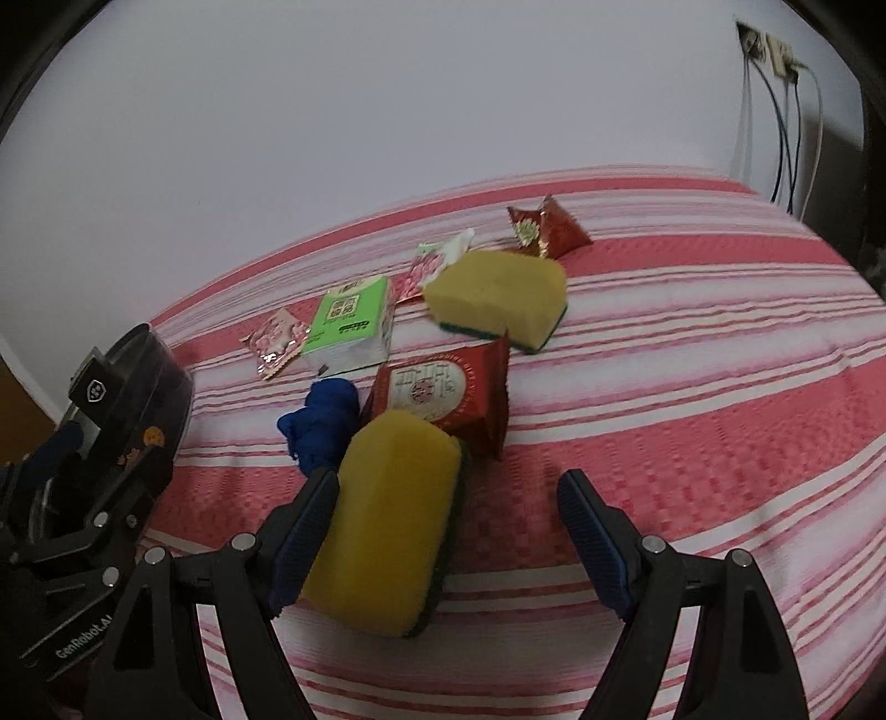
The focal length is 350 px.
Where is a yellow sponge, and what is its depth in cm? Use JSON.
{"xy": [493, 293], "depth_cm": 17.5}
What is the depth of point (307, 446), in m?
0.150
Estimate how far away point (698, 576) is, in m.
0.062
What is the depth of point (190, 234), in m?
0.356
